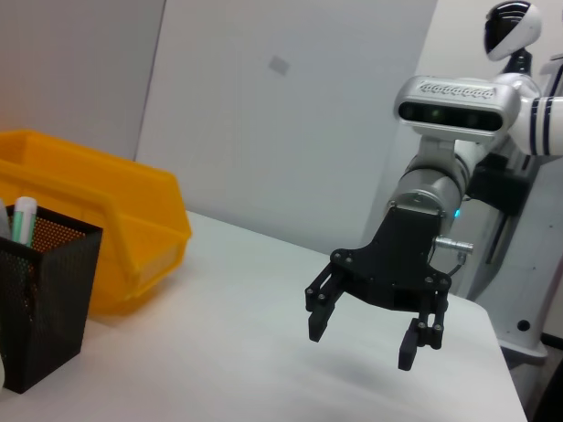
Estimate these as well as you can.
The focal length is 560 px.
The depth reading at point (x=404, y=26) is 831 mm.
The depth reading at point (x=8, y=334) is 380 mm.
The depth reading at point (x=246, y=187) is 920 mm.
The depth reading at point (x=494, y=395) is 575 mm.
